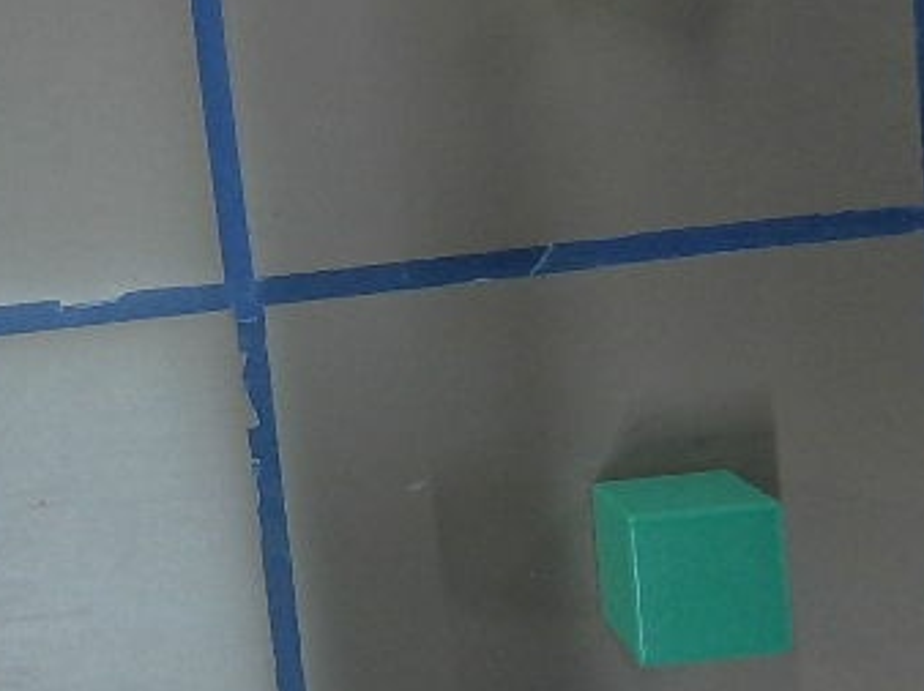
Exceeds 70 millimeters in width: the green block located at x=690, y=547?
1: Yes
2: No
2
Quick one: depth of the green block located at x=690, y=547?
1: 1717 millimeters
2: 395 millimeters
3: 644 millimeters
4: 1052 millimeters
2
